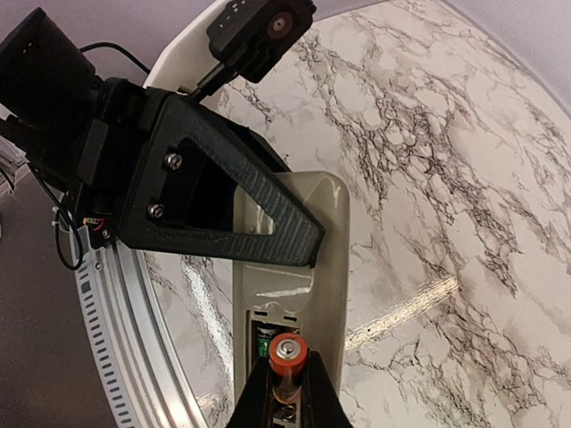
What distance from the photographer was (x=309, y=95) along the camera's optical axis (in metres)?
0.428

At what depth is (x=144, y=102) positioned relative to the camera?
116mm

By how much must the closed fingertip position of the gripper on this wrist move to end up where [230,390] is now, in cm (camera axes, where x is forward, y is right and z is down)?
(20.2, -5.5, 14.5)

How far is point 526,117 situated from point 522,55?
17.6 centimetres

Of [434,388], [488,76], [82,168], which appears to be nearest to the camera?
[82,168]

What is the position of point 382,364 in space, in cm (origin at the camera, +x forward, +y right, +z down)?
(28.3, 10.9, 16.0)

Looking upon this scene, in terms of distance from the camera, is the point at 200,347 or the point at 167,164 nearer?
the point at 167,164

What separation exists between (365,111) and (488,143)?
18.5 cm

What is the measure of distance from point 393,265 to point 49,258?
50.2 centimetres

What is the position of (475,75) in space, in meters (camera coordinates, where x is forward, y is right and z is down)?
(0.403, 0.325, -0.226)

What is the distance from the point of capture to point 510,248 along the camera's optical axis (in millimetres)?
301

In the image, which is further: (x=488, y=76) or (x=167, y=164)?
(x=488, y=76)

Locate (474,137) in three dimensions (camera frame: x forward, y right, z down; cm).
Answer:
(36.2, 27.3, -10.4)

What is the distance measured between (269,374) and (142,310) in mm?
324

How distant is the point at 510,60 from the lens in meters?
0.408

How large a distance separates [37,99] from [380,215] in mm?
339

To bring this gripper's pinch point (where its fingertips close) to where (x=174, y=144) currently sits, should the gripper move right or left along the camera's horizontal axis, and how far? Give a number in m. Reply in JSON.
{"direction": "left", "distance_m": 0.042}

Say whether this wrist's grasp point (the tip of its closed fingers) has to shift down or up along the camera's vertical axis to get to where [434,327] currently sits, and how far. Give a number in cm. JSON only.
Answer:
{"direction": "down", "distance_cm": 7.4}

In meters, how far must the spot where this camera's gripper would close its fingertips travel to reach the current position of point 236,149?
0.077

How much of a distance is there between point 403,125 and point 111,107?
0.373 m

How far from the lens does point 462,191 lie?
338 millimetres

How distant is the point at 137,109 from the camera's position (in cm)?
11.7

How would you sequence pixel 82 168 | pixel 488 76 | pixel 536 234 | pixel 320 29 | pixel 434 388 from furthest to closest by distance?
pixel 320 29 > pixel 488 76 > pixel 536 234 > pixel 434 388 > pixel 82 168

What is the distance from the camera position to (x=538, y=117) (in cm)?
35.7

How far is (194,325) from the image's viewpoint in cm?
33.0

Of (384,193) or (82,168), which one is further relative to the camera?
(384,193)

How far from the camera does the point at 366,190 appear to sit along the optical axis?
359 mm
